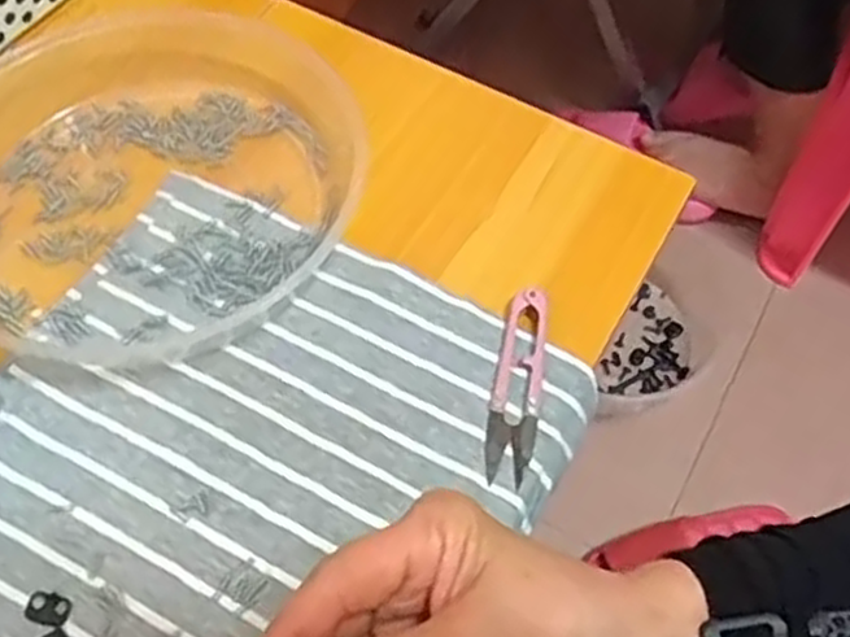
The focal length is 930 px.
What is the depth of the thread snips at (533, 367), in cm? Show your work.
Opposite edges: (537, 288), (515, 489)
Real size ≈ 9.9 cm
Size in the image = √((537 - 515)² + (489 - 288)²) = 202 px
Depth = focal length · real size / size in the image = 930 · 9.9 / 202 = 45.6 cm
